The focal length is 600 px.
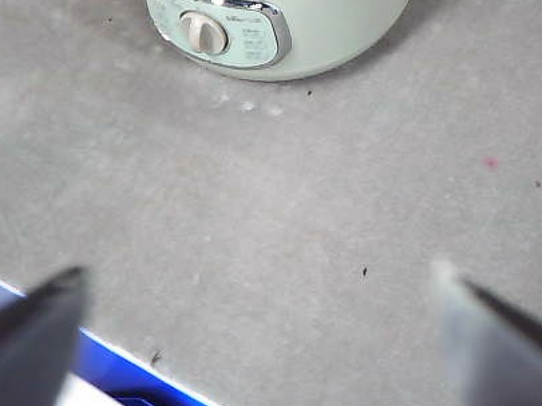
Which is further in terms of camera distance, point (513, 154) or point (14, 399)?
point (513, 154)

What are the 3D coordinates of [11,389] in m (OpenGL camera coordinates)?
(-0.041, -0.030, -0.099)

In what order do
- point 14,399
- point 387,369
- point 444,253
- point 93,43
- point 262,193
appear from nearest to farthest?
point 14,399 < point 387,369 < point 444,253 < point 262,193 < point 93,43

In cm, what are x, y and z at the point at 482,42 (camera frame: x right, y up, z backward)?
(18.2, 13.9, -51.4)

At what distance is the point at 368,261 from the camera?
446mm

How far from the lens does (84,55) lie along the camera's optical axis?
1.831ft

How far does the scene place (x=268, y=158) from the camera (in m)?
0.492

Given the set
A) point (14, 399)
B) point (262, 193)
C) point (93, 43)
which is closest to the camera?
point (14, 399)

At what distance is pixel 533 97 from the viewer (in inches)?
19.13

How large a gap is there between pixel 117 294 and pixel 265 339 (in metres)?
0.118

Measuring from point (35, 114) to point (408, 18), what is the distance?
0.345 m

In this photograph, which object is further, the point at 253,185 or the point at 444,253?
the point at 253,185

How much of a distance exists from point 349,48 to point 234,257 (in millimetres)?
191

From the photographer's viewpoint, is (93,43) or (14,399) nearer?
(14,399)

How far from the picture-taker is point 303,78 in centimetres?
50.1

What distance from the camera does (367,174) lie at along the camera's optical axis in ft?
1.561

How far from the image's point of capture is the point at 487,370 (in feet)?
0.371

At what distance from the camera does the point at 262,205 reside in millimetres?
475

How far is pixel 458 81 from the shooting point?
1.645ft

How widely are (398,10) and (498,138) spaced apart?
0.133m

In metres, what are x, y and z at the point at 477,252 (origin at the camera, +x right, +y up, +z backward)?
(0.149, -0.036, -0.440)

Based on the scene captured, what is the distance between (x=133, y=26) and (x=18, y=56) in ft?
0.367

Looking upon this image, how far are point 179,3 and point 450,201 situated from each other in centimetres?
25.0
